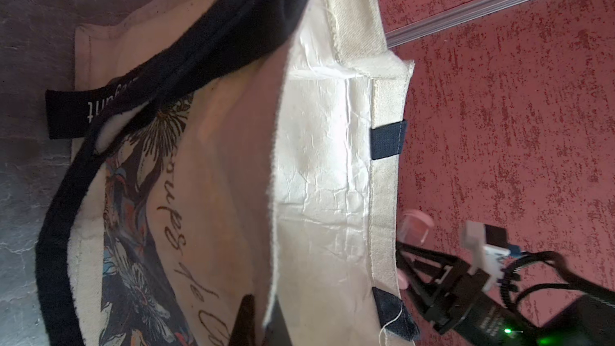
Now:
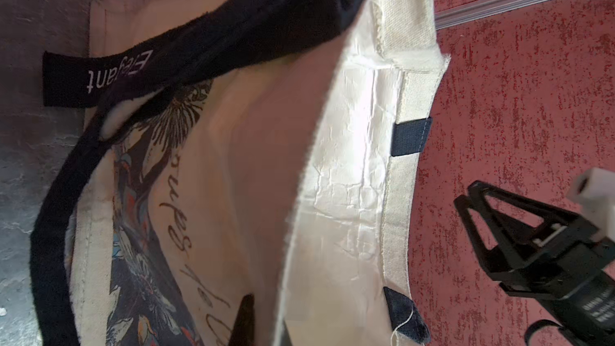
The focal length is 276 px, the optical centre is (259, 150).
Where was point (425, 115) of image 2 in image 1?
[399, 118]
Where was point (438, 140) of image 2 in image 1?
[432, 144]
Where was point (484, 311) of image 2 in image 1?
hidden
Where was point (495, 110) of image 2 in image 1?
[484, 110]
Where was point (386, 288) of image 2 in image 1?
[374, 288]
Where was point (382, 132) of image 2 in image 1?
[360, 137]
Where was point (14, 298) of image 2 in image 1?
[2, 318]
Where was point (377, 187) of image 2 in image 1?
[362, 191]
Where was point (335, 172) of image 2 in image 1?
[320, 178]
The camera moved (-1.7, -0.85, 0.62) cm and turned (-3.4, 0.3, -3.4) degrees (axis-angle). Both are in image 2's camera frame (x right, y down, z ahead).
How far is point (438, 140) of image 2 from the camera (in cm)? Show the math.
In image 1: (432, 144)
Lens distortion: small
Without the rotation = (432, 144) rotated by (3.4, -0.3, 3.4) degrees = (431, 138)
Shift in x = 431 - 438 = -7 px, too small to triangulate
Estimated depth ≈ 75.9 cm
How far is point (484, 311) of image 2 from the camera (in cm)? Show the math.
In image 1: hidden, so can't triangulate
Estimated depth ≈ 64.0 cm
